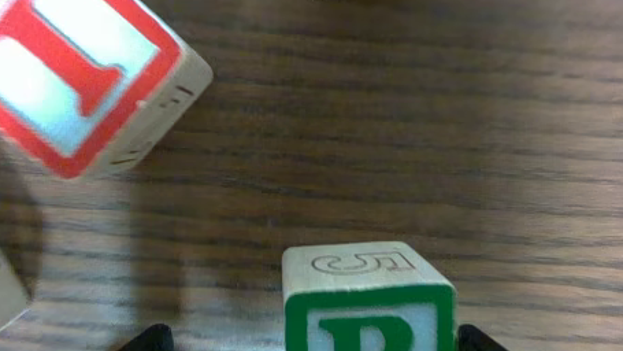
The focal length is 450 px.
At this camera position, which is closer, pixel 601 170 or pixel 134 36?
pixel 134 36

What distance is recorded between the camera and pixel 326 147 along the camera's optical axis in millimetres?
102

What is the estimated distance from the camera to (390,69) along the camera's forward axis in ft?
0.33

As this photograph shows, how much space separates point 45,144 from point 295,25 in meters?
0.06

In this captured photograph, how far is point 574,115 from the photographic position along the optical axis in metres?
0.11

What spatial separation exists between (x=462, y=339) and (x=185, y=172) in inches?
2.74

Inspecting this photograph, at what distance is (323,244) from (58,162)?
0.06 meters

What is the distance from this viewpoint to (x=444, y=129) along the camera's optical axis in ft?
0.34

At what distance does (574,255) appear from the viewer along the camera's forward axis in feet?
0.36

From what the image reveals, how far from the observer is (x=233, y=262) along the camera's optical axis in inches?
4.06

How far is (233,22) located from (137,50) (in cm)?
3.4

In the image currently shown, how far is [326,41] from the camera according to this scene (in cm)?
10.0

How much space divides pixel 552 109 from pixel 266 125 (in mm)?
67

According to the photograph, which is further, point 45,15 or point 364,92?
point 364,92

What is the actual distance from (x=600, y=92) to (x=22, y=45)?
0.12 metres

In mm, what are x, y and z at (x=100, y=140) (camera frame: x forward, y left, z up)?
(70, 33, 5)

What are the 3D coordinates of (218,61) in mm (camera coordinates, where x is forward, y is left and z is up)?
(99, 20, 25)

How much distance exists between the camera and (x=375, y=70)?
10.1cm

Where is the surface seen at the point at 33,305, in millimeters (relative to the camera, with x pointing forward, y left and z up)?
(100, 64, -30)

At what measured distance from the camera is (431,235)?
106 millimetres

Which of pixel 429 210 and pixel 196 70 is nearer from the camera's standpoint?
pixel 196 70
